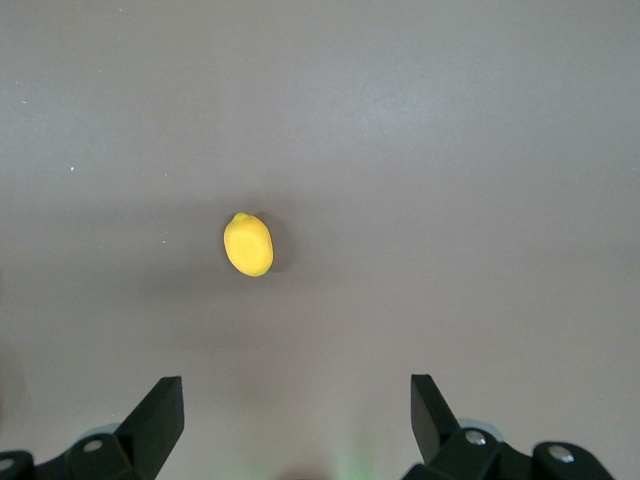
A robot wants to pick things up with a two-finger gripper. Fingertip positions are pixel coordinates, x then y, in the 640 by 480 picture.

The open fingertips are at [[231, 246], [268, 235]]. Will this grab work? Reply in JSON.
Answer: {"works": false, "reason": "too_narrow"}

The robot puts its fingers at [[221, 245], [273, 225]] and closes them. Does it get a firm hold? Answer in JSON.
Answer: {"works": true}

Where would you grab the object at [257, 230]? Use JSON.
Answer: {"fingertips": [[222, 250], [278, 234]]}

